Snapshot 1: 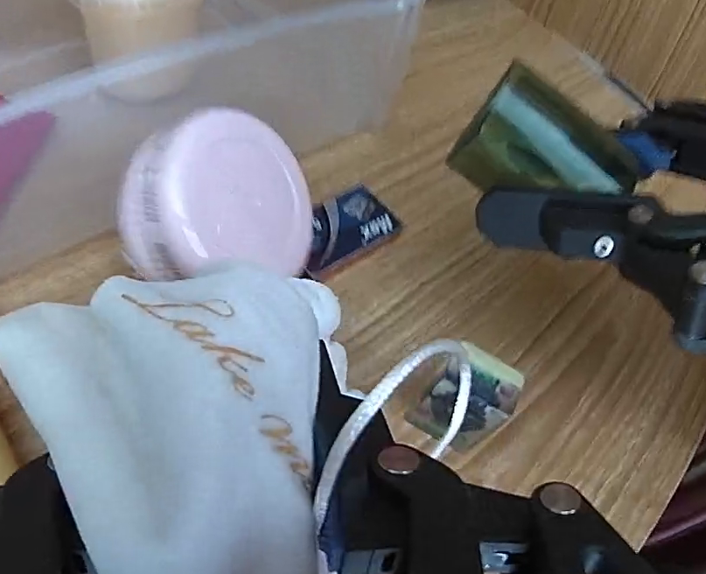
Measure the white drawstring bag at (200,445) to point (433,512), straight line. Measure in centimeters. 3.5
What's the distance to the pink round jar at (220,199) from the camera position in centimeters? 14.1
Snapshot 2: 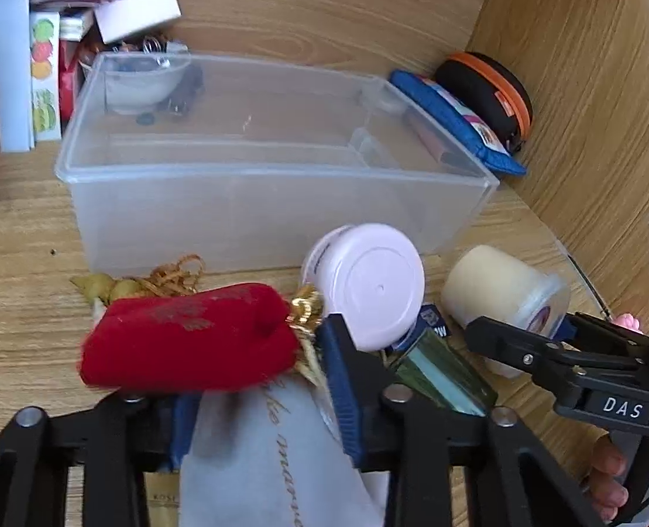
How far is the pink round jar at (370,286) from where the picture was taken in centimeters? 16.3
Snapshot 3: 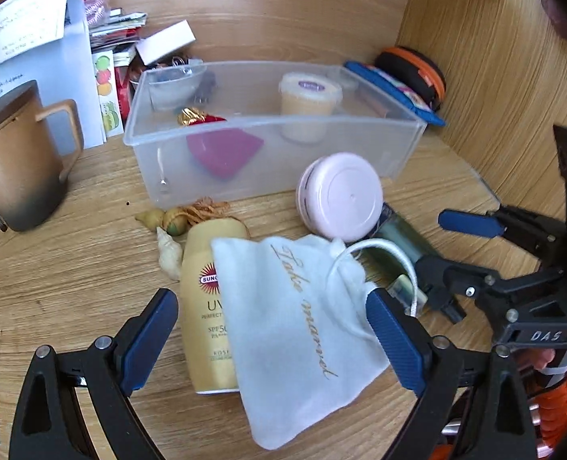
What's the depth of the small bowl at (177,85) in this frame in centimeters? 22.7
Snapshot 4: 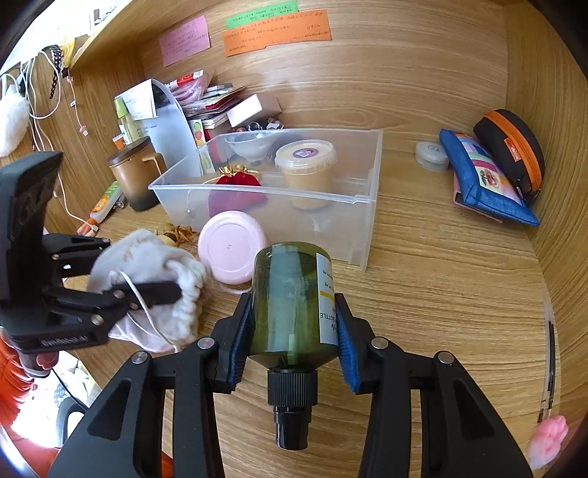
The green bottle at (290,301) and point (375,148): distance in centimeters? 24.6
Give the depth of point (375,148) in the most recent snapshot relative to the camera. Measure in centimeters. 25.8
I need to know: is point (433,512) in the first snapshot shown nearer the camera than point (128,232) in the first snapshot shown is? Yes
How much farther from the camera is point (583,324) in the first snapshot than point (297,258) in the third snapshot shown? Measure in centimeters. 9.7
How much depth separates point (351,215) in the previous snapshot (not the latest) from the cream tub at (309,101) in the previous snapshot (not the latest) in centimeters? 5.4
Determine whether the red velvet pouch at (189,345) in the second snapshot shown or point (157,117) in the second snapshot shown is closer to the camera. red velvet pouch at (189,345) in the second snapshot shown
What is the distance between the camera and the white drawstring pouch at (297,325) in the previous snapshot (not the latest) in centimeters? 10.3
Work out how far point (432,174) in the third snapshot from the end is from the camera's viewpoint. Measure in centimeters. 19.8
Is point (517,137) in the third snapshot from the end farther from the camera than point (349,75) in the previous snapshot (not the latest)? Yes
